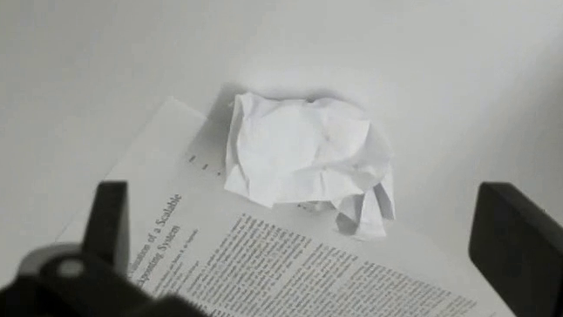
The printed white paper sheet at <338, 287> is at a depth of 0.44 metres.
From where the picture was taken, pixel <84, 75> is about 0.32 metres away.
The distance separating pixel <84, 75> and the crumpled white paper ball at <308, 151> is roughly 0.13 metres.
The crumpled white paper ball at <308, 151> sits 0.36 metres from the camera.
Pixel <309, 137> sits 0.36 metres from the camera.
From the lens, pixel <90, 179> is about 0.37 metres away.
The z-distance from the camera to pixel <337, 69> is 0.33 metres.
